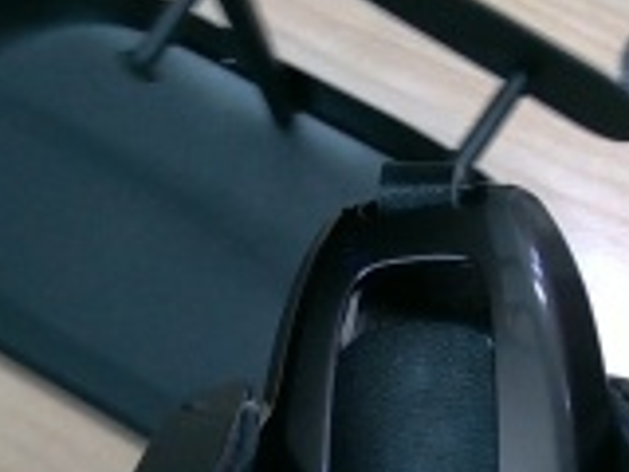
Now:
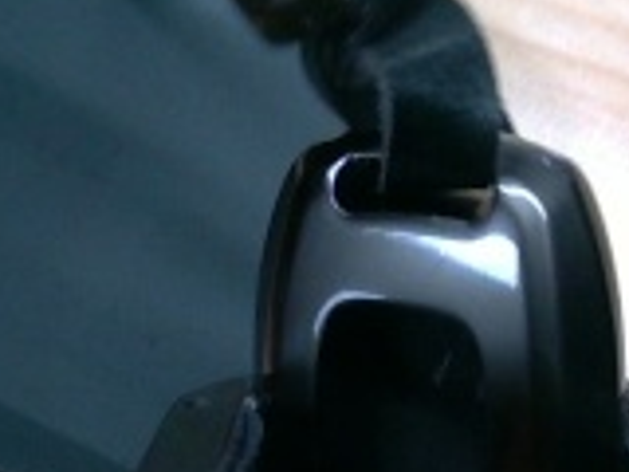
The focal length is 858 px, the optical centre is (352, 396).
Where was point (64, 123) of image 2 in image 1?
[249, 229]
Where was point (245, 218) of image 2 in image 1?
hidden
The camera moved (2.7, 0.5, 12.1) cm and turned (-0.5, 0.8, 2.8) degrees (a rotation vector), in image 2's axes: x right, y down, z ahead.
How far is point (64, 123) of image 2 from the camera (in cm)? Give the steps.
Match in image 1: (249, 229)
Lens distortion: small
Corrected for the turn = (249, 229) rotated by (0.5, -0.8, -2.8) degrees = (228, 226)
Parallax in x = 228 - 64 = 164 px
Pixels from centre = 228 - 352 = -124 px
Depth = (focal length × move right - pixels from centre × move ahead) / parallax = (858 × 2.7 - (-124) × 12.1) / 164 = (2316.6 - (-1500.4)) / 164 = 3817 / 164 = 23.3 cm
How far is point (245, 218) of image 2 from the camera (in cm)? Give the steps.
Match in image 1: hidden, so can't triangulate
Depth by eye ≈ 22.8 cm
